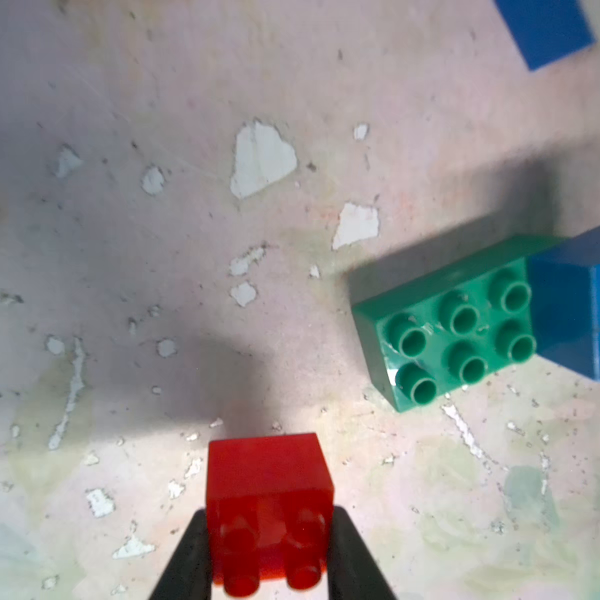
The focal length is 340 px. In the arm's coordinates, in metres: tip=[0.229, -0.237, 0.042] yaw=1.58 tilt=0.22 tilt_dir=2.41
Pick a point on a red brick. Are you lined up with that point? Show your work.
Red brick: pixel (268, 483)
Where the gripper would land: (269, 512)
Error right in the image ≈ -0.002 m
Error up in the image ≈ 0.014 m
Image right, in the arm's axes = (cos(yaw), sin(yaw)) = (cos(1.58), sin(1.58)) = (-0.009, 1.000)
Image up, in the arm's axes = (-sin(yaw), cos(yaw)) = (-1.000, -0.009)
Move = error right × image right + error up × image up = -0.002 × (-0.009, 1.000) + 0.014 × (-1.000, -0.009) = (-0.014, -0.002) m
Goal = tip + move = (0.229, -0.237) + (-0.014, -0.002) = (0.215, -0.239) m
Distance to move = √((-0.014)² + (-0.002)²) = 0.014 m
Lined up (within 0.02 m)? 0.014 < 0.02, so yes
